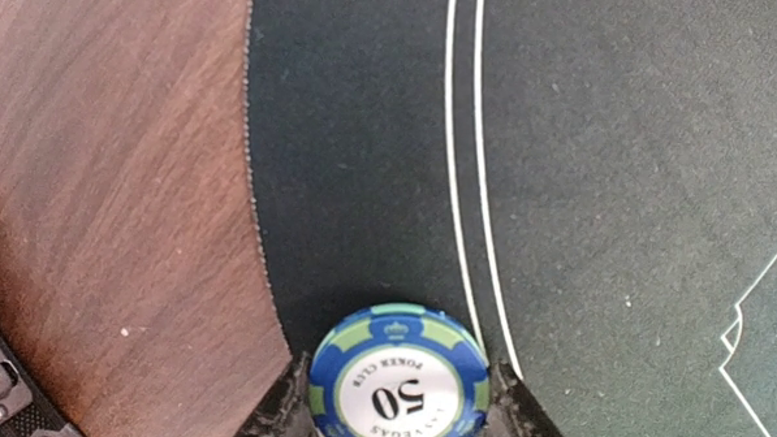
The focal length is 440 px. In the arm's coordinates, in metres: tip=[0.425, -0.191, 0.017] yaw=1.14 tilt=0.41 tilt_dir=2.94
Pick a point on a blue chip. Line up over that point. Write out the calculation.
Blue chip: pixel (398, 371)
Spot straight below the gripper: (399, 383)
Gap right in the picture ≈ 0.001 m
Gap up in the picture ≈ 0.008 m
Picture right, in the arm's axes = (cos(yaw), sin(yaw)) = (cos(1.14), sin(1.14)) = (0.418, 0.909)
Picture up, in the arm's axes = (-sin(yaw), cos(yaw)) = (-0.909, 0.418)
Move = gap right * picture right + gap up * picture up = 0.001 * (0.418, 0.909) + 0.008 * (-0.909, 0.418) = (-0.007, 0.004) m
New position = tip + move = (0.425, -0.191) + (-0.007, 0.004) = (0.418, -0.187) m
Distance to move = sqrt((-0.007)^2 + 0.004^2) = 0.008 m
Lined up to begin with (within 0.02 m)? 0.008 < 0.02, so yes
